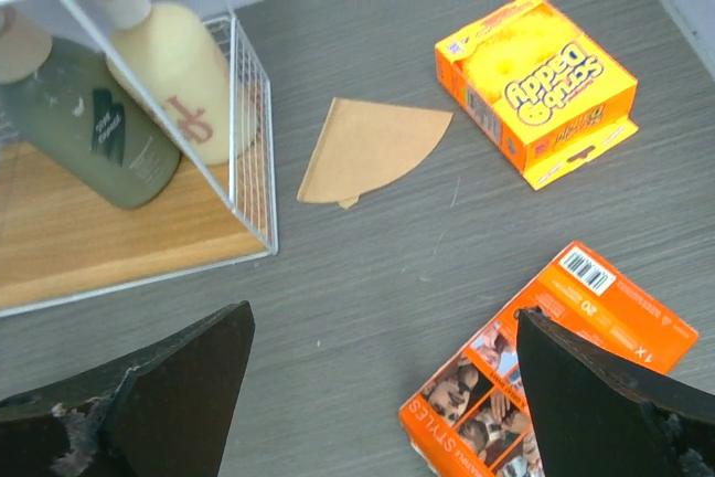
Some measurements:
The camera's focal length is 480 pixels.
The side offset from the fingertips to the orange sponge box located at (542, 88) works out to 121 mm to the right.
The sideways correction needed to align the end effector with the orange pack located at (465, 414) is 51 mm to the right.
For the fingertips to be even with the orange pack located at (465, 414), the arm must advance 40 mm.
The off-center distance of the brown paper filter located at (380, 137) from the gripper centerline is 8 mm to the left.
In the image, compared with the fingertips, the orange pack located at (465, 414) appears lower.
